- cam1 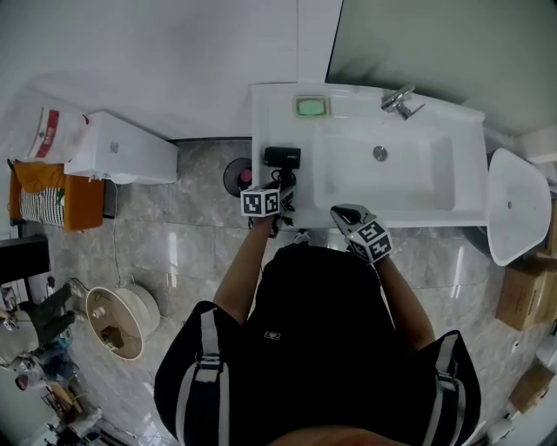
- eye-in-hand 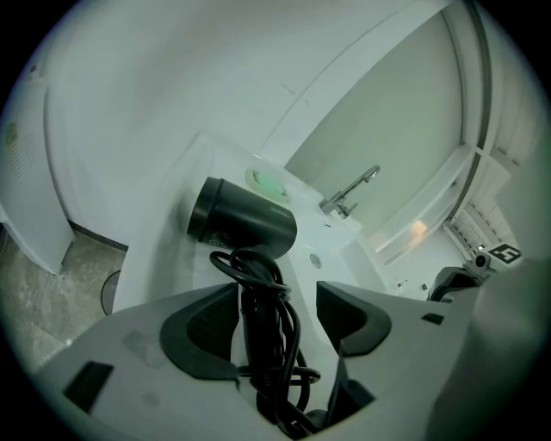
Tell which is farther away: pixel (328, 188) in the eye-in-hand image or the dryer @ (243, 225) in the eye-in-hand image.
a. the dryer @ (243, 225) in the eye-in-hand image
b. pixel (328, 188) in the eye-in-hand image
b. pixel (328, 188) in the eye-in-hand image
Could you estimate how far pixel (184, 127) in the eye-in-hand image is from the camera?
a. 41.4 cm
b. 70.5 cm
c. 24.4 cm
c. 24.4 cm
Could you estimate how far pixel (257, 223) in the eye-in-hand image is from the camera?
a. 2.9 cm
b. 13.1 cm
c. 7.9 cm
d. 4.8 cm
b. 13.1 cm
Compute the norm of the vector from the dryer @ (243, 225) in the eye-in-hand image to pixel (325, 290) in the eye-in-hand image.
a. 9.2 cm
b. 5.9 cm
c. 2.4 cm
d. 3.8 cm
a. 9.2 cm
